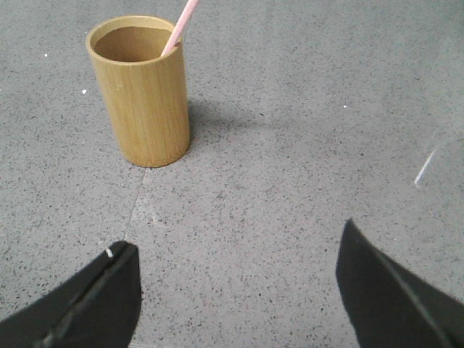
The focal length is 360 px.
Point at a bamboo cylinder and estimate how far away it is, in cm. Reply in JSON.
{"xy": [142, 85], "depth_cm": 30.5}
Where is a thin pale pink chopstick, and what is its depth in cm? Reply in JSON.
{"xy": [176, 32], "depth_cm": 29.7}
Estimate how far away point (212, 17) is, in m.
0.598
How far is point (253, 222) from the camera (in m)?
0.346
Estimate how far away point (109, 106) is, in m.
0.339
